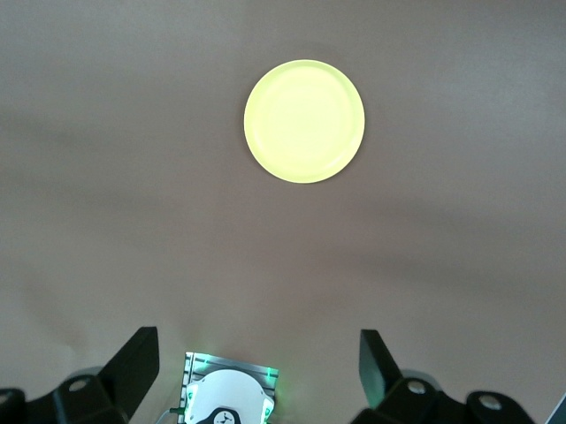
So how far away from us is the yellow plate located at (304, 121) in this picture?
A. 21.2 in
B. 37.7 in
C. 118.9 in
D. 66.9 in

A

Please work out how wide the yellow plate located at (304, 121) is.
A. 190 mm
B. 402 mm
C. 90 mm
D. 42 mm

A

